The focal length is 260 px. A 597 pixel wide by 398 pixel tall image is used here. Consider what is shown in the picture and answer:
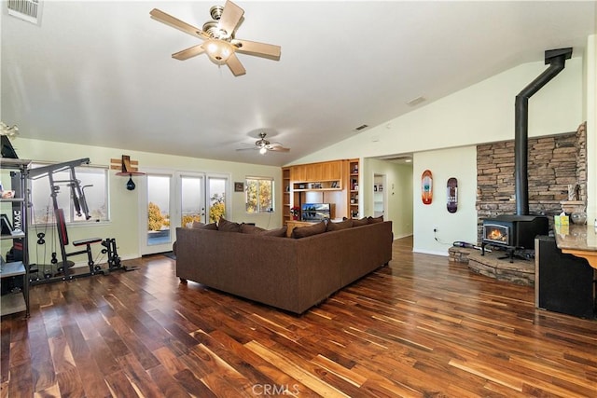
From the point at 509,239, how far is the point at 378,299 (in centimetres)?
259

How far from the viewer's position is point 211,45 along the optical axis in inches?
84.7

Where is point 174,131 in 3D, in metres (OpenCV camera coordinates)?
(-2.34, -1.27, 4.98)

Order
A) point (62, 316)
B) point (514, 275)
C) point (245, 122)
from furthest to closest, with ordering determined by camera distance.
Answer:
point (245, 122), point (514, 275), point (62, 316)

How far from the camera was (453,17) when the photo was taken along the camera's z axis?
301 centimetres

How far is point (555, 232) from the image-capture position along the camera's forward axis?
288 cm

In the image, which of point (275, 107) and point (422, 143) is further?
point (422, 143)

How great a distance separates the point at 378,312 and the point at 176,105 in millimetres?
4028

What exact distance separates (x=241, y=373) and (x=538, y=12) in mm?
4888

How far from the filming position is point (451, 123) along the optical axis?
527 centimetres

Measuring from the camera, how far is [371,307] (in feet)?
9.95

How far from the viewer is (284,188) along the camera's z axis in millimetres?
8766

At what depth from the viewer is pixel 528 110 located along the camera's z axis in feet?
14.6

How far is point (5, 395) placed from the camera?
66.7 inches

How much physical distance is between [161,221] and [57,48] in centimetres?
416

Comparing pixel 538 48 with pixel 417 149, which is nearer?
pixel 538 48

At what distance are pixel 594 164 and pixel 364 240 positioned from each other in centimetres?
311

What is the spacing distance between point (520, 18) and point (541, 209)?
3.14 metres

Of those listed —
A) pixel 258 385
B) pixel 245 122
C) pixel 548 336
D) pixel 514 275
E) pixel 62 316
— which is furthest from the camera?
pixel 245 122

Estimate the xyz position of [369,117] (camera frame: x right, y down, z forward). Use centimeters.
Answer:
(154, -175, 568)

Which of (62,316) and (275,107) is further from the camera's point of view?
(275,107)

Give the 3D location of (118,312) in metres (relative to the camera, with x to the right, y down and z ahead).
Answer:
(-2.00, 1.26, 2.92)

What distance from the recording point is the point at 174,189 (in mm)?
6328
